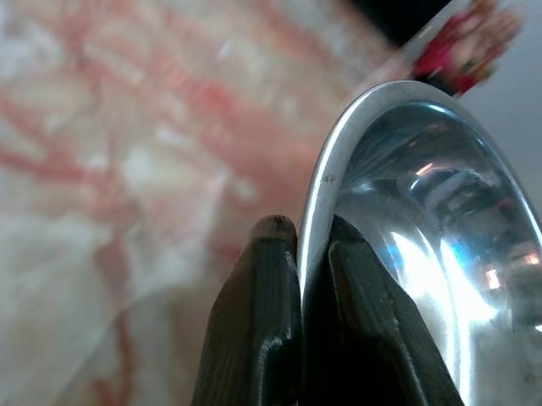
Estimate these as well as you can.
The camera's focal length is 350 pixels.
> Need to know if the spot at (22,236) is further from the camera than the spot at (229,151). Yes or no?
No.
> Where along the depth axis is the spot at (456,381), counting from the camera (centimetres)?
About 16.0 centimetres.
> How far is the spot at (106,122) from where the picture was taken (centimetres)?
About 17.4 centimetres.
